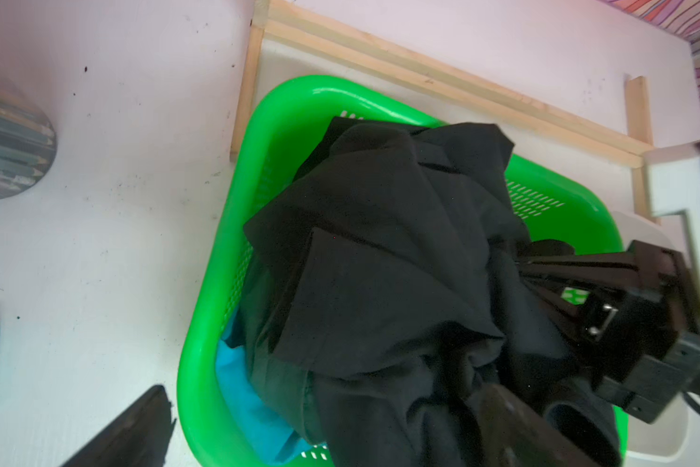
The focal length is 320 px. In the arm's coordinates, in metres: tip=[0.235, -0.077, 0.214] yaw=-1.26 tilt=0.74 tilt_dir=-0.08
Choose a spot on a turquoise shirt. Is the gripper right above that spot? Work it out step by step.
Turquoise shirt: at (254, 401)
Spot straight below the gripper: (271, 354)
Gap right in the picture ≈ -0.004 m
Gap up in the picture ≈ -0.029 m
Picture right, in the arm's axes = (cos(yaw), sin(yaw)) = (cos(-1.26), sin(-1.26)) = (0.306, -0.952)
Picture up, in the arm's axes = (-sin(yaw), cos(yaw)) = (0.952, 0.306)
Move = gap right × picture right + gap up × picture up = -0.004 × (0.306, -0.952) + (-0.029) × (0.952, 0.306) = (-0.029, -0.005) m
New position = tip + move = (0.235, -0.077) + (-0.029, -0.005) = (0.206, -0.082) m
Length of the move = √((-0.029)² + (-0.005)²) = 0.029 m
Lined up (within 0.02 m)? 0.029 ≥ 0.02, so no
